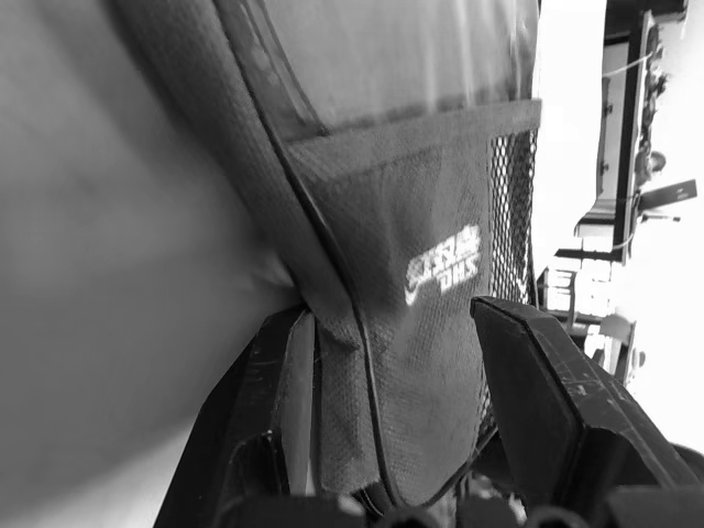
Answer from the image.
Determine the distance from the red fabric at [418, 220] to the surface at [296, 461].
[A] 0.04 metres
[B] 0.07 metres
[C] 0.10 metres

[B]

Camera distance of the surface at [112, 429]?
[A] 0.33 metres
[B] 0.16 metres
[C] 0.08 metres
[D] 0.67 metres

[C]

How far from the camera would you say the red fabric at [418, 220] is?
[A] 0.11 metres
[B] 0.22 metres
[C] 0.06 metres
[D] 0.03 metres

[A]

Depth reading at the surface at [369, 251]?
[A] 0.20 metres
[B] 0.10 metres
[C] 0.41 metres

[B]

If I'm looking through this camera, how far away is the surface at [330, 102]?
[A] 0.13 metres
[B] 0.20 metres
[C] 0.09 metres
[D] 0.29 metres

[C]

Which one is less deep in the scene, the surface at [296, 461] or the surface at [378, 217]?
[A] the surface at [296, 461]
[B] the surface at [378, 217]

[A]

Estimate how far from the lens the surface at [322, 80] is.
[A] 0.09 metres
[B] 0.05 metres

[A]

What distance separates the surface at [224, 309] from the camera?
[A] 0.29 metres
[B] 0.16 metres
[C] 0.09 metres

[C]

